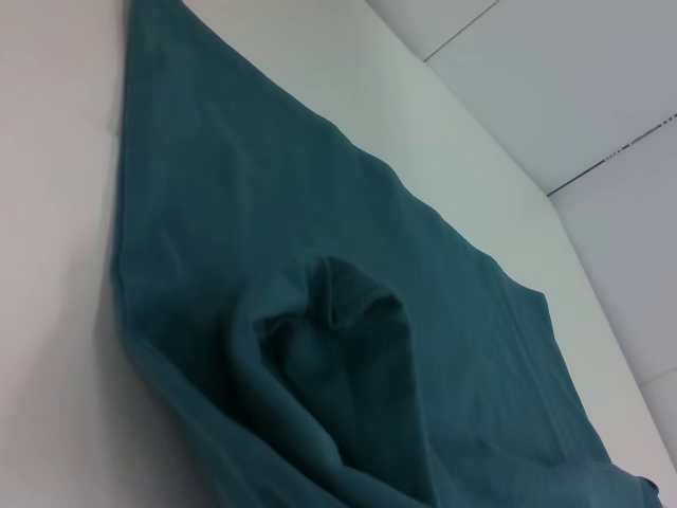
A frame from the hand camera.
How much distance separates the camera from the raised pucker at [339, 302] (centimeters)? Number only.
31.6
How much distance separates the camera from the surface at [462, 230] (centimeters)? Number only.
64.2
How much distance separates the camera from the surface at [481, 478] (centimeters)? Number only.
38.9
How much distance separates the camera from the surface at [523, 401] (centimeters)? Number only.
51.2
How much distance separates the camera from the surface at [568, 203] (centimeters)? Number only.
109.9
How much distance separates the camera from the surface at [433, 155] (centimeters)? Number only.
70.3
